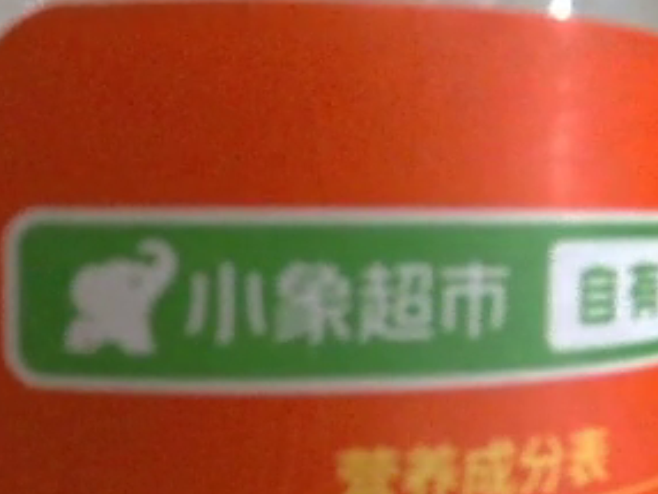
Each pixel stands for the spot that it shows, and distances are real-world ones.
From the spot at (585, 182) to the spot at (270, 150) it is 19 millimetres.
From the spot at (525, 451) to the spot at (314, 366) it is 13 millimetres.
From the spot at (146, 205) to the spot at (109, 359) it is 9 millimetres.
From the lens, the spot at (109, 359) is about 48 millimetres away.
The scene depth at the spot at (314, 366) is 49 millimetres.
